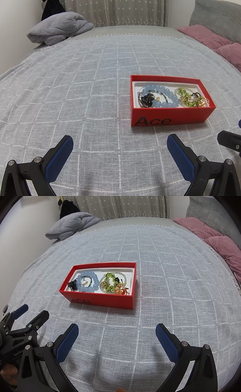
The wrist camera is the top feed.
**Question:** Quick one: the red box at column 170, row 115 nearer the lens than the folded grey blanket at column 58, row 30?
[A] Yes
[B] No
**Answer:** [A]

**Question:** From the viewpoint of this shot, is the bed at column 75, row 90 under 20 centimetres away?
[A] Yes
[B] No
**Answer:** [B]

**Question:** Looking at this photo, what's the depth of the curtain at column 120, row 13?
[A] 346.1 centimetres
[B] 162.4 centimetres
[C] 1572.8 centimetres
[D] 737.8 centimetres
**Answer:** [B]

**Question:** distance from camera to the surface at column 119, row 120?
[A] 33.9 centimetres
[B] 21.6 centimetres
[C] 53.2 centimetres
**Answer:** [B]

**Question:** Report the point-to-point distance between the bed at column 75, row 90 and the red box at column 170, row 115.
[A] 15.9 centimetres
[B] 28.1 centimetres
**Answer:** [B]

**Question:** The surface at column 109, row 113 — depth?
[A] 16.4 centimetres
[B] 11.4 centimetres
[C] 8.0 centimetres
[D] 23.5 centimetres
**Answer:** [D]

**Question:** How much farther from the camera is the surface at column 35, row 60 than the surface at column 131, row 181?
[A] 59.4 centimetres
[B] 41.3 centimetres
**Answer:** [B]

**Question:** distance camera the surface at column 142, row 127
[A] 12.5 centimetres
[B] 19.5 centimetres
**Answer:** [B]

